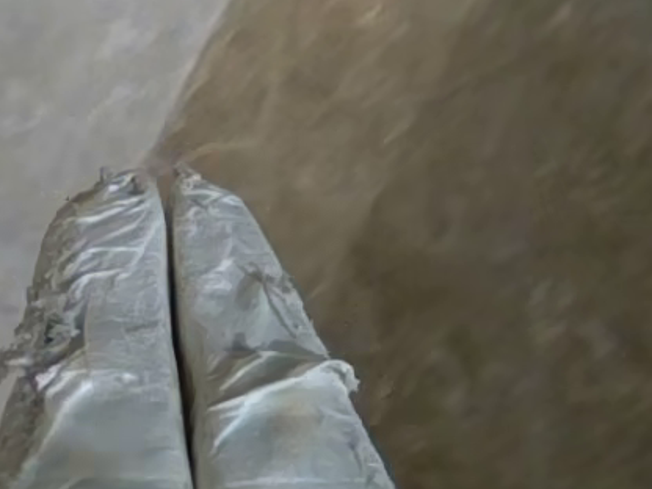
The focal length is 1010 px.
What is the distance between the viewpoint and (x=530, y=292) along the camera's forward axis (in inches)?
19.99

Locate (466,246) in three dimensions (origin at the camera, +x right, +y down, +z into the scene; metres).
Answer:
(0.066, 0.001, 0.542)

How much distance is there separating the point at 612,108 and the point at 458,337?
5.02 inches

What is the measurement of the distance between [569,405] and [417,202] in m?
0.146

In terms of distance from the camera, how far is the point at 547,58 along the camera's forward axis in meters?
0.555

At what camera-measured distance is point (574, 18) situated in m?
0.555

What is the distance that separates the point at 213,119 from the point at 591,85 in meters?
0.278

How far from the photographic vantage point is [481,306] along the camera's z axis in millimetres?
521

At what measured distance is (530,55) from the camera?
56.4 cm

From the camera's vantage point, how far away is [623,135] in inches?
20.07

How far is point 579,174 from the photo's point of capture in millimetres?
516

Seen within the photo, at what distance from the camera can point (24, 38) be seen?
26.27 inches

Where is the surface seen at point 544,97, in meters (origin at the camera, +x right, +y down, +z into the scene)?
(0.103, -0.073, 0.547)

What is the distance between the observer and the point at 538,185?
0.529 meters

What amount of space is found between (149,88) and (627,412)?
1.387ft

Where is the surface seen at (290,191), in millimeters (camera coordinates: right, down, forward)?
(-25, -33, 642)
